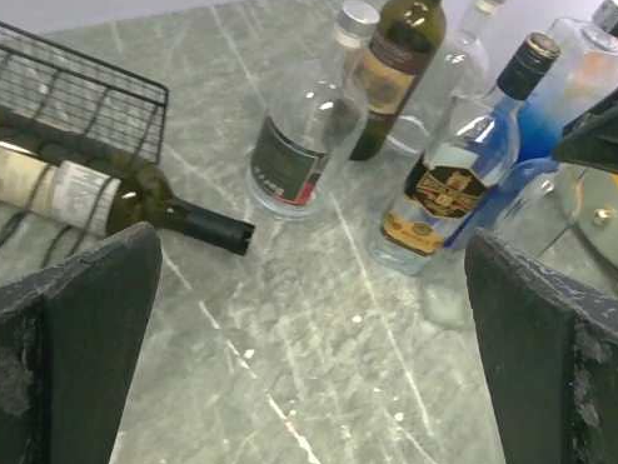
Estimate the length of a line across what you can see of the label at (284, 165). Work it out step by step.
Actual span ≈ 6.8 cm
Edges: (256, 147), (314, 185)
Span in pixels = sqrt((314 - 256)^2 + (185 - 147)^2) = 69 px
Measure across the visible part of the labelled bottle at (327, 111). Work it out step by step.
Actual span ≈ 8.6 cm
Edges: (277, 86), (361, 128)
Span in pixels = sqrt((361 - 277)^2 + (128 - 86)^2) = 94 px
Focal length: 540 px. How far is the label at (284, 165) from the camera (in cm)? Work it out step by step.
Distance = focal length * actual span / span in pixels = 540 * 6.8 / 69 = 53.2 cm
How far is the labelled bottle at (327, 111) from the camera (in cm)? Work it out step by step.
Distance = focal length * actual span / span in pixels = 540 * 8.6 / 94 = 49.4 cm
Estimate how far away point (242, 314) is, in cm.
48.3
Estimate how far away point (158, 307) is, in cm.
46.2
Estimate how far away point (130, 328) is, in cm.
12.6
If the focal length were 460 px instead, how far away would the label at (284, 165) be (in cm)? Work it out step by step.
Distance = focal length * actual span / span in pixels = 460 * 6.8 / 69 = 45.3 cm
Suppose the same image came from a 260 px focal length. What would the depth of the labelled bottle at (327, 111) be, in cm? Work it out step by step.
Distance = focal length * actual span / span in pixels = 260 * 8.6 / 94 = 23.8 cm
